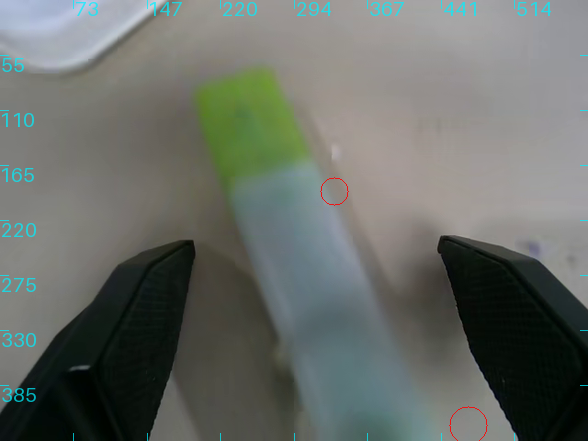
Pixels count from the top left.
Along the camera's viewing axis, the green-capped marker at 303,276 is 9 cm out.
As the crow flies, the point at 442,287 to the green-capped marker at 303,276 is 5 cm.
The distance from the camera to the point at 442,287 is 11 cm.
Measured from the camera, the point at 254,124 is 10 cm away.
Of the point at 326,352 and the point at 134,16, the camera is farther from the point at 134,16.
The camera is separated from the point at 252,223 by 9 cm.
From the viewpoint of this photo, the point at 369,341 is 8 cm away.
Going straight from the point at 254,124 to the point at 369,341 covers 6 cm.
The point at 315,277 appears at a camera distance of 9 cm.
